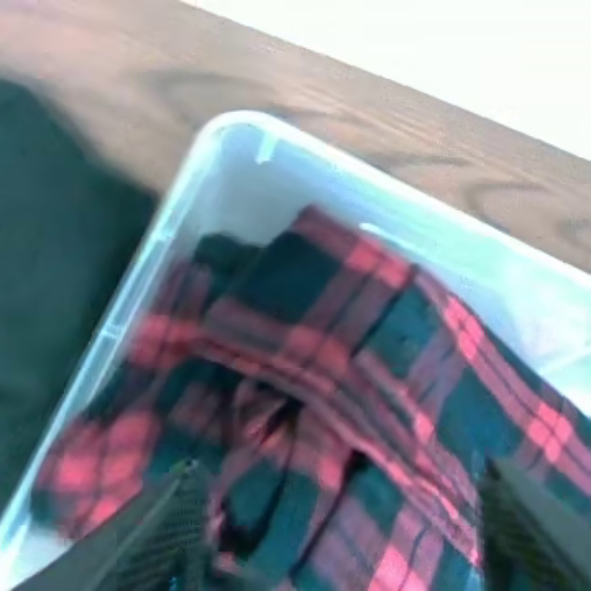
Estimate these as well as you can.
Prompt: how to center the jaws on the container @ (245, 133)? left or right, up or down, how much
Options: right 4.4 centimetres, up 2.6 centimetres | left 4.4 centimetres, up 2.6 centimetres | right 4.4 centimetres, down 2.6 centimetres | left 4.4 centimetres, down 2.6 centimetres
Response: left 4.4 centimetres, up 2.6 centimetres

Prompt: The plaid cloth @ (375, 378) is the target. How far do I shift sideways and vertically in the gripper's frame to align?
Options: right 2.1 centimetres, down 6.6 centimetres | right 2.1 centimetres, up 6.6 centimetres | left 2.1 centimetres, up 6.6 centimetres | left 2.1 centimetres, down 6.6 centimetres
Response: right 2.1 centimetres, down 6.6 centimetres

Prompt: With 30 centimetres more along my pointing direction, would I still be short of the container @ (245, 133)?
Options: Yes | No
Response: No

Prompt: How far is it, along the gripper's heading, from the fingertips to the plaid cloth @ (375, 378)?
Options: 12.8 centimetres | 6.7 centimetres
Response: 12.8 centimetres

